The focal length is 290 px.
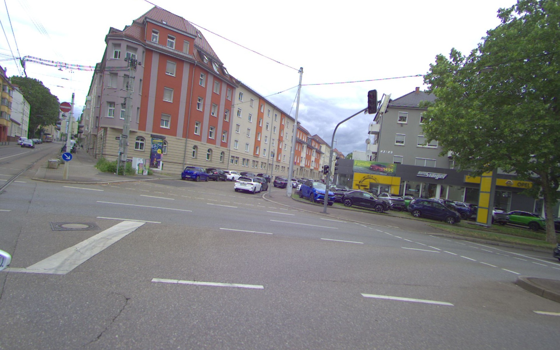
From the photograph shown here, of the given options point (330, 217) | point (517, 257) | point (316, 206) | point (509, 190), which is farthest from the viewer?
point (509, 190)

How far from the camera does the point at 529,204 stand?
3175 centimetres

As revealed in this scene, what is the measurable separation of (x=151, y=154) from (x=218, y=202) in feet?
69.9

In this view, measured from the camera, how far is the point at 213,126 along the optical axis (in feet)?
143

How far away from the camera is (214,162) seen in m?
44.8

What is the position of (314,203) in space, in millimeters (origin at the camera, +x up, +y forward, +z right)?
(-1539, 22175, 2547)

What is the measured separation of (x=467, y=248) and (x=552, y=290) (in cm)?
762

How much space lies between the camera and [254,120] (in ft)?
181

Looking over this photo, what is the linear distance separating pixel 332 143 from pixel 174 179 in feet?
56.7

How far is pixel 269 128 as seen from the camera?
61928mm

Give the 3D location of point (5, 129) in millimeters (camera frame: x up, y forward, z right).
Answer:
(12353, 68829, -66020)

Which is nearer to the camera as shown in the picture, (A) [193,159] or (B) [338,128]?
(B) [338,128]

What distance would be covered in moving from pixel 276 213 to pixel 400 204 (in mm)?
16336

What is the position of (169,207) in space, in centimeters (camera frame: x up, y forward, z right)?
(-89, 1089, -424)

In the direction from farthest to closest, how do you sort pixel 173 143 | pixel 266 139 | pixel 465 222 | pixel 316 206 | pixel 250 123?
pixel 266 139 > pixel 250 123 > pixel 173 143 > pixel 465 222 > pixel 316 206

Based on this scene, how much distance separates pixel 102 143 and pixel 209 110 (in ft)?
50.6

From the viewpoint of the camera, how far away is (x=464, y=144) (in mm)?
18275

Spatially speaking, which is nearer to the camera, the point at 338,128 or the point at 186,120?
the point at 338,128

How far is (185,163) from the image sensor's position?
3919 cm

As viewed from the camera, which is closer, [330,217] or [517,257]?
[517,257]

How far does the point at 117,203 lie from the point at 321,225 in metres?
8.09

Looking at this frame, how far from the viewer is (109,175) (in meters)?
20.3

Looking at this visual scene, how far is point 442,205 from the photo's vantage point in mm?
23964
